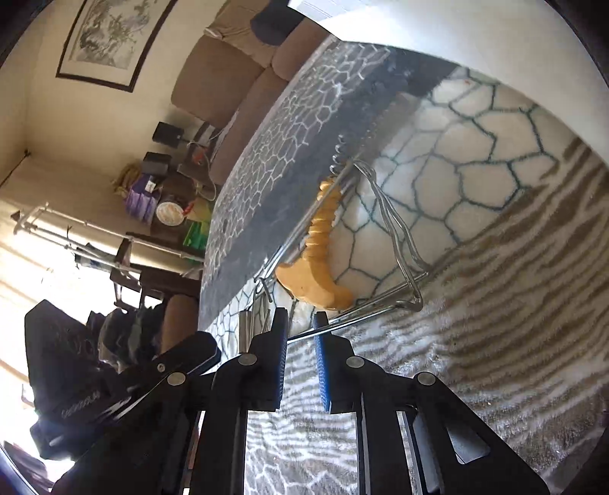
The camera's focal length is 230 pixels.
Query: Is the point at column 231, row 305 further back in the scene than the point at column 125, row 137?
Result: No.
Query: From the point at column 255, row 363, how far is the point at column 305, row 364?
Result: 7.2 cm.
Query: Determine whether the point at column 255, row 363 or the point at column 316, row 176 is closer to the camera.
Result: The point at column 255, row 363.
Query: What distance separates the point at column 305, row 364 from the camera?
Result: 13.7 cm.
